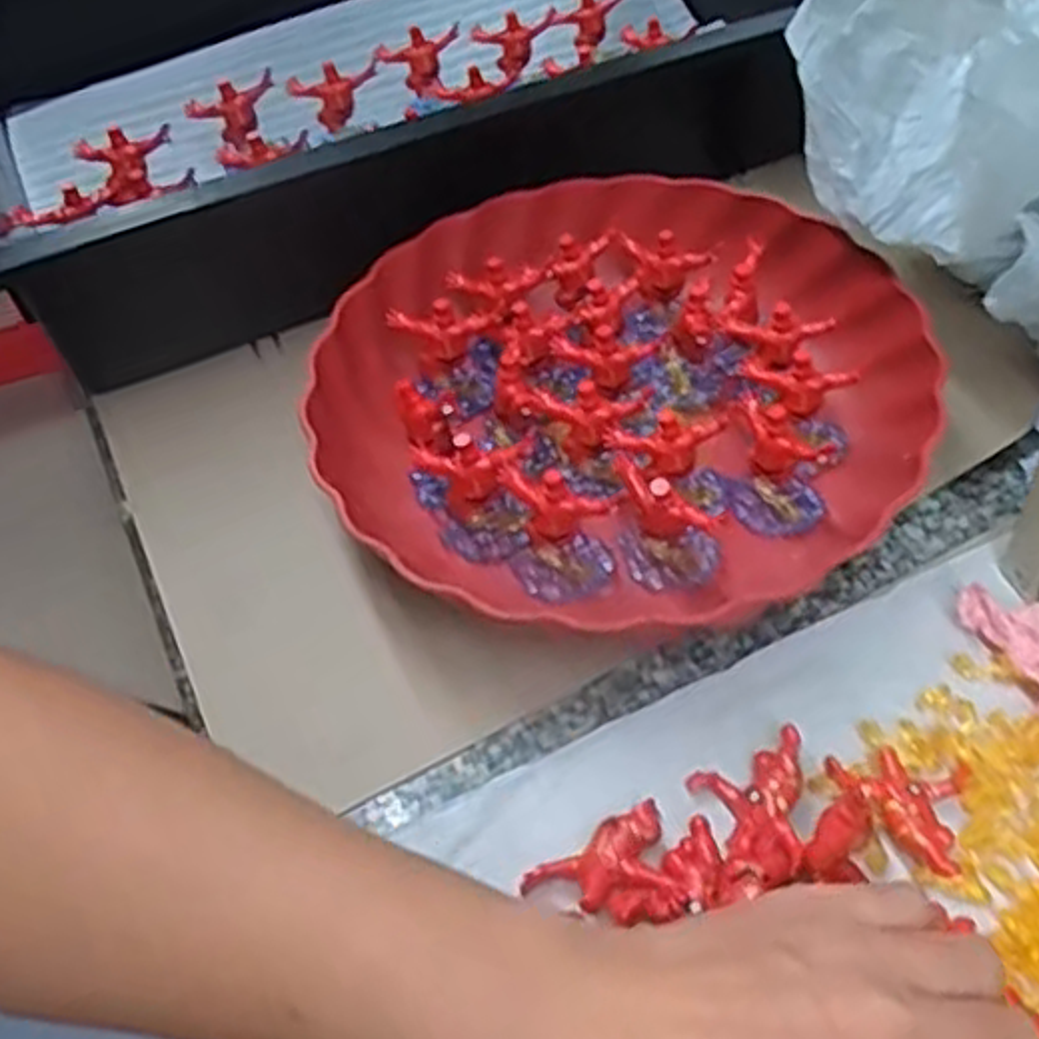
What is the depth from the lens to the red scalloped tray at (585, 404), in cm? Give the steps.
Edge pixels: (301, 408), (944, 408)
Physical span across the line of sight ≈ 26.5 cm
Apparent span = 944 − 301 = 643 px
Focal length ≈ 1120 px
Distance = focal length × physical span ÷ apparent span = 1120 × 26.5 ÷ 643 = 46.2 cm
